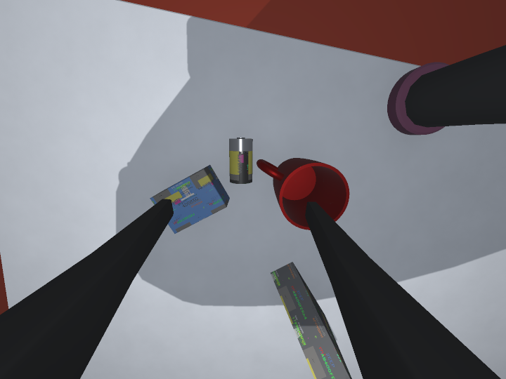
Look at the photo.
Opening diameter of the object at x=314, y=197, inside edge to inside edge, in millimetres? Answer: approximately 69 millimeters
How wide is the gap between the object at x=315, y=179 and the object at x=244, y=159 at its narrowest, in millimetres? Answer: approximately 13 millimeters
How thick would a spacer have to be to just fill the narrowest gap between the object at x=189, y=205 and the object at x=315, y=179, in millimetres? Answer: approximately 63 millimeters
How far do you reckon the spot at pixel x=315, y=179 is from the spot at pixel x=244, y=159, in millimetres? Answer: approximately 117 millimeters
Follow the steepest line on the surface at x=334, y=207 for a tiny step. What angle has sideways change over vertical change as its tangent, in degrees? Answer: approximately 0 degrees
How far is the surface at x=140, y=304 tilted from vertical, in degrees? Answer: approximately 90 degrees
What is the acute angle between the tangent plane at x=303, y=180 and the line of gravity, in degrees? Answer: approximately 90 degrees
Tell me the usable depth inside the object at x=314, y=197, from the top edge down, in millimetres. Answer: approximately 92 millimeters
